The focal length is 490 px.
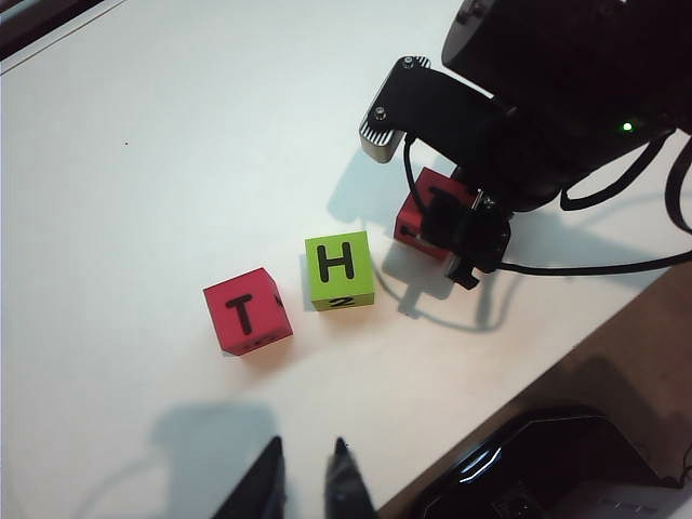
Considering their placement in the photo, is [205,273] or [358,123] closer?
[205,273]

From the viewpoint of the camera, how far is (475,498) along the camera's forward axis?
951mm

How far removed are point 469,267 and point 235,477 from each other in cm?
25.4

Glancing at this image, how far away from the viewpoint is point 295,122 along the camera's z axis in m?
0.480

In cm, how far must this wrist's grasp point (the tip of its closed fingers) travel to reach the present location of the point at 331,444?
32.3

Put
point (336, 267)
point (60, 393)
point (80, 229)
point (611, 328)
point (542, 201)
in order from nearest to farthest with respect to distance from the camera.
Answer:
1. point (542, 201)
2. point (336, 267)
3. point (60, 393)
4. point (80, 229)
5. point (611, 328)

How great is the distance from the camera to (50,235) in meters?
0.456

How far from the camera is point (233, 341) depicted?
0.373 metres

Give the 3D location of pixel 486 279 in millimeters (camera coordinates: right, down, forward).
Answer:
(115, 16, 431)

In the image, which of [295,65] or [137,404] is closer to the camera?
[137,404]

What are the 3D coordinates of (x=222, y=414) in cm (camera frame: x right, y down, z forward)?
(-11.0, 12.7, 40.7)

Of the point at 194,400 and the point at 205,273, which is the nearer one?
the point at 194,400

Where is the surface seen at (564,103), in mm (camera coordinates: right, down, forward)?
(93, -70, 219)

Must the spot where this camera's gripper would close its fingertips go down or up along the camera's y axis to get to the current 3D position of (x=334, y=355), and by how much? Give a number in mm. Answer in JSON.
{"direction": "down", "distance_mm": 43}

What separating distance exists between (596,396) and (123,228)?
1070mm

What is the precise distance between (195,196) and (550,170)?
0.321 metres

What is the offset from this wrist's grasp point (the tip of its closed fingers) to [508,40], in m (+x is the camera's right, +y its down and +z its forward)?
(0.074, -0.131, 0.113)

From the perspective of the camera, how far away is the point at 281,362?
0.417 metres

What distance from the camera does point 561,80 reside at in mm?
211

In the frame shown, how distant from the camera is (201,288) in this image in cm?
43.7

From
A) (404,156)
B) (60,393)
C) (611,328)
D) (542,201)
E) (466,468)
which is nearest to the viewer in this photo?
(542,201)

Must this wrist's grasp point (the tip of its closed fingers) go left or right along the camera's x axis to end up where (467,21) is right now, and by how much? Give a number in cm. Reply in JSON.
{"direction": "right", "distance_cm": 6.1}

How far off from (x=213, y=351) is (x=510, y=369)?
0.825ft

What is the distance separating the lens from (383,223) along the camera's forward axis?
448 mm

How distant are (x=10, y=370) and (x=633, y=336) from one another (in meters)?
1.202

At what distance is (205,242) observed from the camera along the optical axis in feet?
1.473

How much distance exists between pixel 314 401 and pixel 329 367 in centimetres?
3.0
